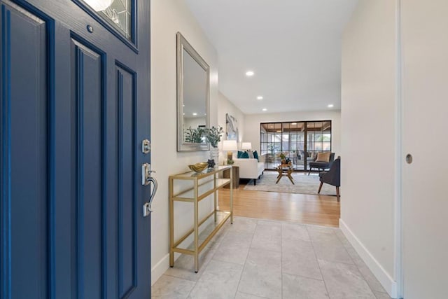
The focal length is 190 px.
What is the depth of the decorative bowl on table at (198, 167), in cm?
184.3
